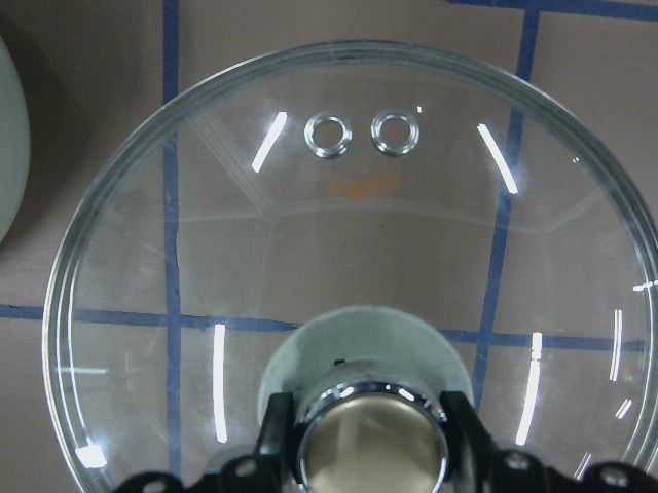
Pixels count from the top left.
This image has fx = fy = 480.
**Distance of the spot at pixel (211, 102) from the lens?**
189 millimeters

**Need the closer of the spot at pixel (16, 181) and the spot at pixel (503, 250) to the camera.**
the spot at pixel (16, 181)

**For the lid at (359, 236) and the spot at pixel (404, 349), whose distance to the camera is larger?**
the lid at (359, 236)

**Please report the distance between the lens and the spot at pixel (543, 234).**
347 millimeters

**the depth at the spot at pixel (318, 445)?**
134 millimeters

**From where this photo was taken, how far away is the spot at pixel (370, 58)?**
189 millimeters

